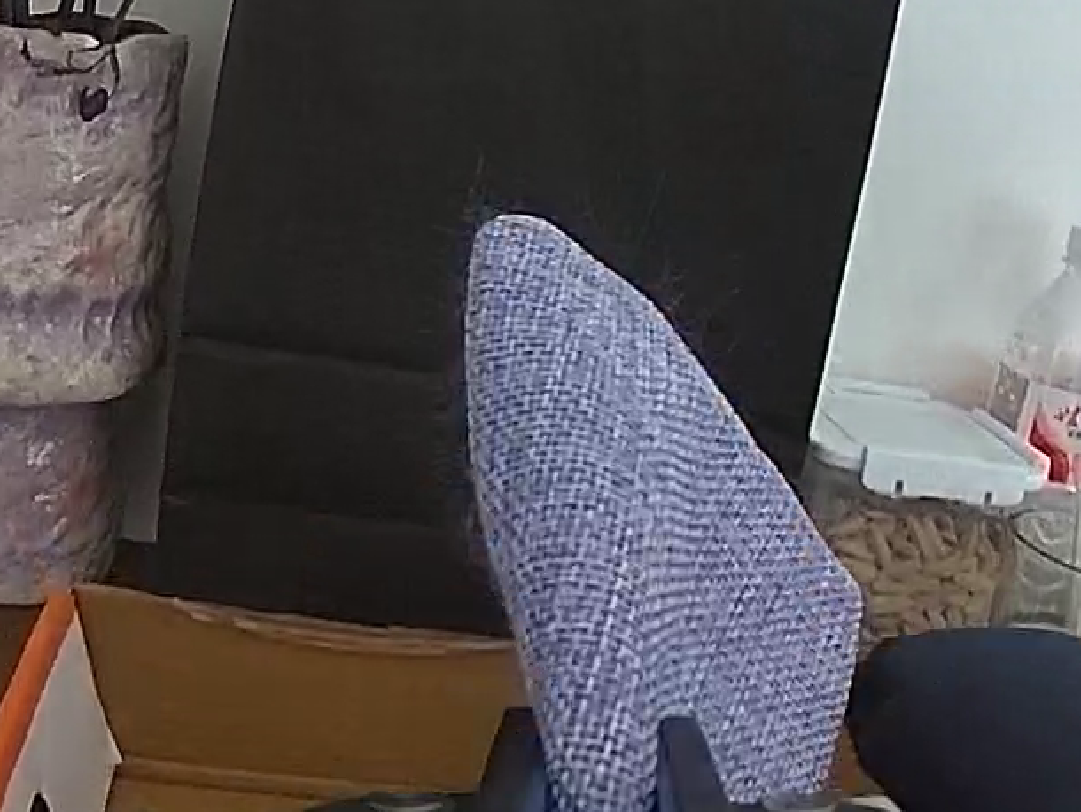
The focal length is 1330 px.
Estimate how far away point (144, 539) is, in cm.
57.7
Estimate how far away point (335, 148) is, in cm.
48.7
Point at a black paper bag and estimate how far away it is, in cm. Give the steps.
Location: (638, 66)
Edge pixels: (216, 93), (855, 216)
Apparent size = √((855 - 216)² + (216 - 93)²) = 651 px
True size ≈ 24.9 cm
Depth = focal length × true size / apparent size = 1330 × 24.9 / 651 = 50.9 cm
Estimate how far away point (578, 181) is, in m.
0.500
